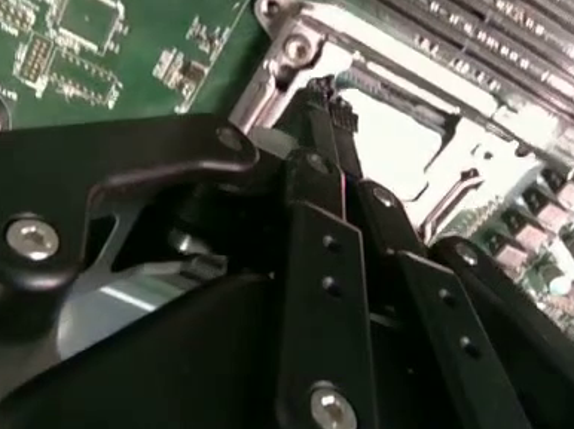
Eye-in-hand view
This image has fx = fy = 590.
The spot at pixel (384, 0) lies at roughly 16.0 cm from the camera.
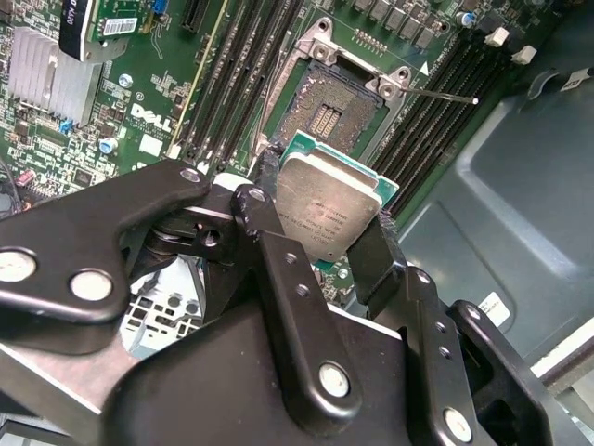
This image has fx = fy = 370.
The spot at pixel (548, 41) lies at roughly 21.3 cm from the camera.
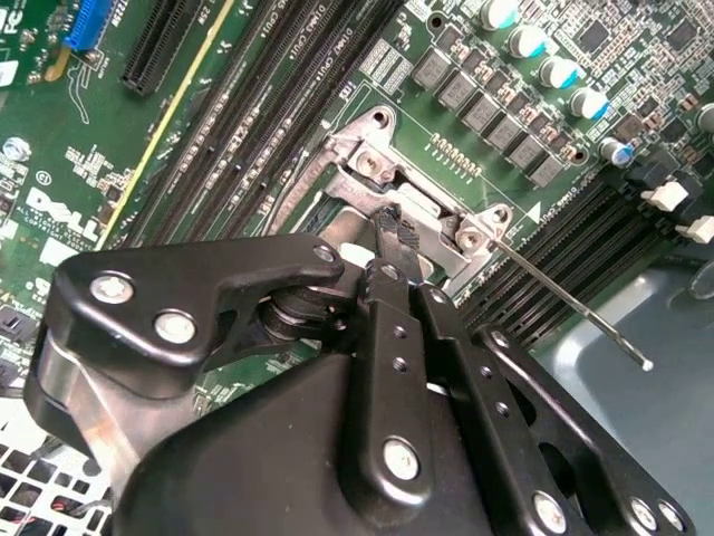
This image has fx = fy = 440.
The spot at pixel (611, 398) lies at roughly 16.2 cm from the camera.
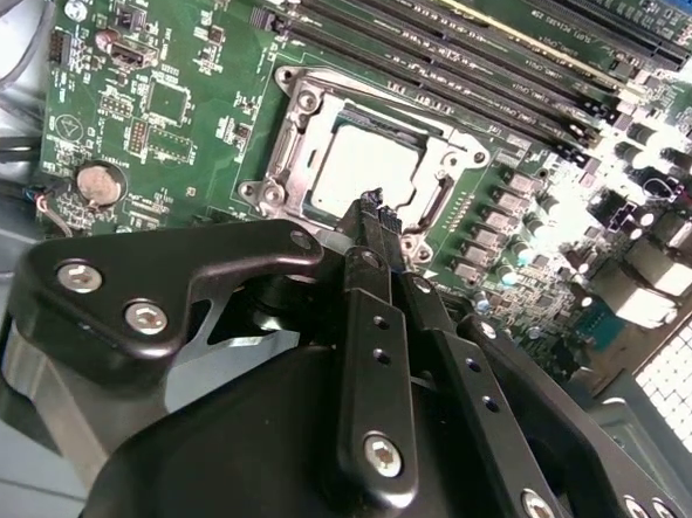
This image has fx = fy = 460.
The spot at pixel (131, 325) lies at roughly 6.8 cm from the camera.
